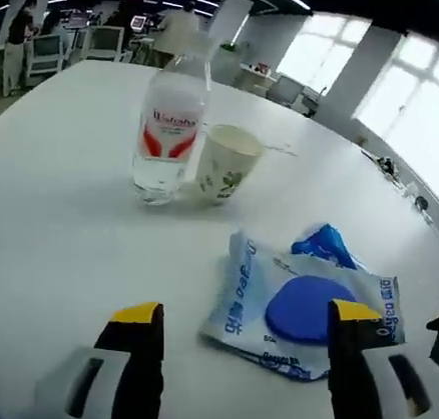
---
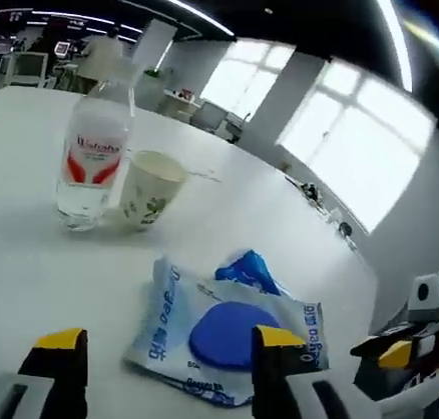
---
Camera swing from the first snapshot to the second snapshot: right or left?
right

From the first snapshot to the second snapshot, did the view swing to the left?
no

